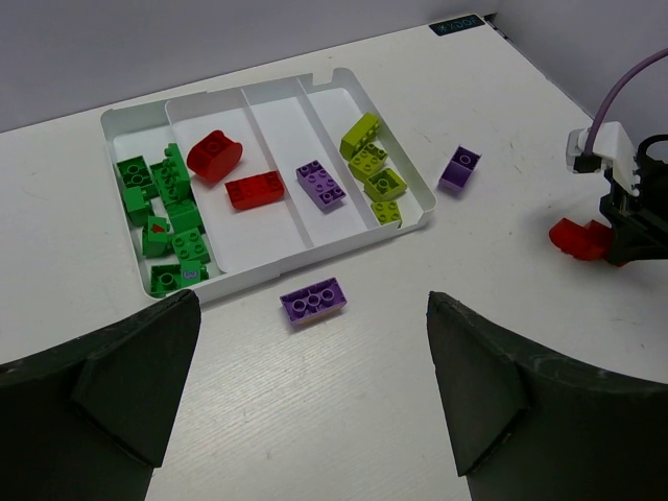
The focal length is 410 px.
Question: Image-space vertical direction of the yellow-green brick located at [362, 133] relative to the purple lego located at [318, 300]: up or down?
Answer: up

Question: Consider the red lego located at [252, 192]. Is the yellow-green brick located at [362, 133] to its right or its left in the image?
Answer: right

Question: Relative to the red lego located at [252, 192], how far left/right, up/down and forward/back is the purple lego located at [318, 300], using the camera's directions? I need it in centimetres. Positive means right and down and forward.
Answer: +7.9, +12.0, -5.1

